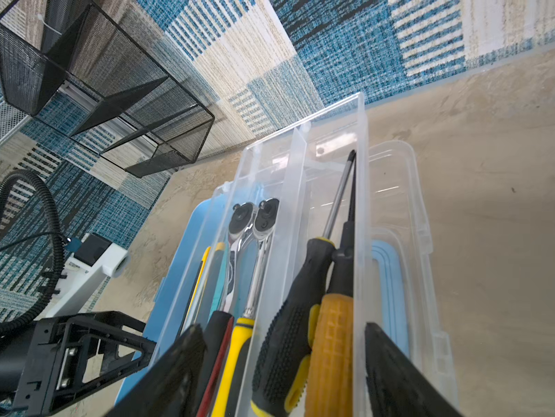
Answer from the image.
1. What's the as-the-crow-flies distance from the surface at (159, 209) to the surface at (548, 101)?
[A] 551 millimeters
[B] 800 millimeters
B
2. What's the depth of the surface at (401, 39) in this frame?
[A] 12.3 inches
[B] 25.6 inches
A
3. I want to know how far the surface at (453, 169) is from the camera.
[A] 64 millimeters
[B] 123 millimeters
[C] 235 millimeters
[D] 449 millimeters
C
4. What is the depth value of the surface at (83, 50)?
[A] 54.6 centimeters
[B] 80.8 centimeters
A
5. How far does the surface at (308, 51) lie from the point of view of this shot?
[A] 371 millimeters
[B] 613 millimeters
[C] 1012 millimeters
A
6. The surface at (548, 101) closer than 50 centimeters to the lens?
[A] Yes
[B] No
A
